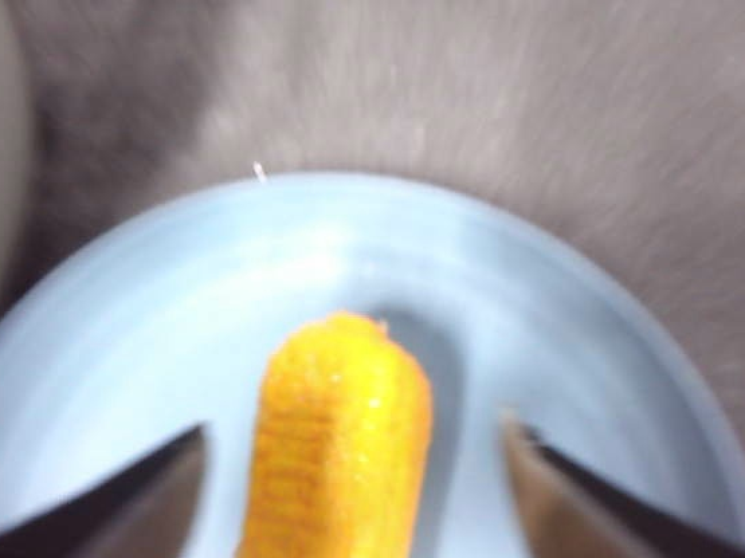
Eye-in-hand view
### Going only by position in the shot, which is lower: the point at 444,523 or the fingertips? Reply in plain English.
In the shot, the point at 444,523 appears lower than the fingertips.

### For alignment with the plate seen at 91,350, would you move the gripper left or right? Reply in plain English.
For alignment with the plate seen at 91,350, the direction of travel is left.

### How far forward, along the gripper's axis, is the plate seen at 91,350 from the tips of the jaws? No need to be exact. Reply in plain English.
The forward offset of the plate seen at 91,350 from the gripper's fingertips along the approach axis is 0.04 m.

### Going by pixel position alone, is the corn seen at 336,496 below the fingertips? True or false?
True.

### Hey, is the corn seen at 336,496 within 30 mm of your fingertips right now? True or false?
True

